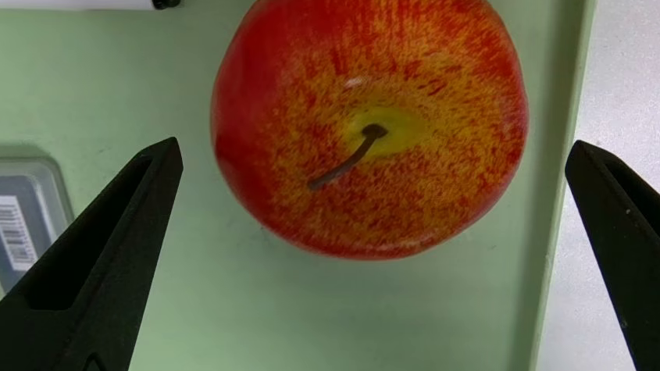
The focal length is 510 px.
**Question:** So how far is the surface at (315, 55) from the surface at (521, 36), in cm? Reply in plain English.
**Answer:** The 3D distance between the surface at (315, 55) and the surface at (521, 36) comes to 9.1 cm.

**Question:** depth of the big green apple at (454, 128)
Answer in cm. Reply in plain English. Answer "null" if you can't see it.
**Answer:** null

